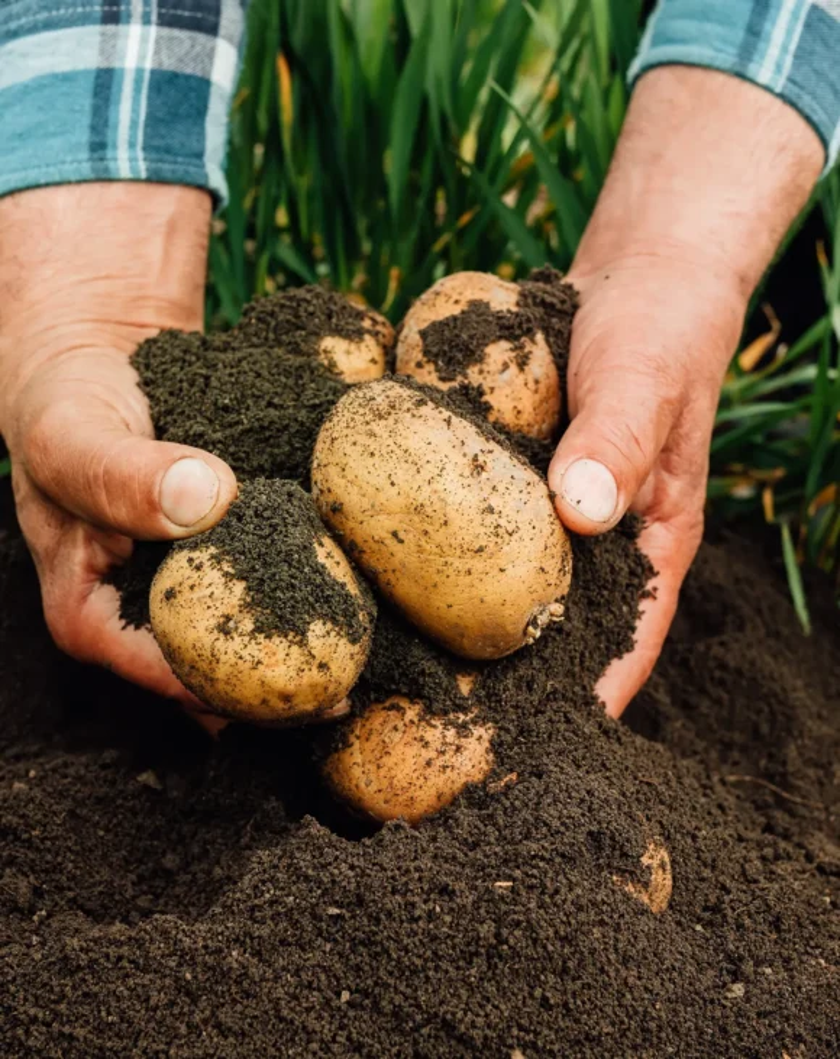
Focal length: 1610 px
measured depth of the potato seen at (x=442, y=520)	51 centimetres
point (x=206, y=600) → the potato seen at (x=442, y=520) length	8 centimetres
distance from camera to point (x=694, y=706)	67 centimetres
point (x=152, y=877) distance from viewpoint	54 centimetres
point (x=61, y=675) to point (x=694, y=706) straight line	26 centimetres
point (x=206, y=600) distance from viewpoint	50 centimetres
distance camera to point (x=61, y=675)	64 centimetres
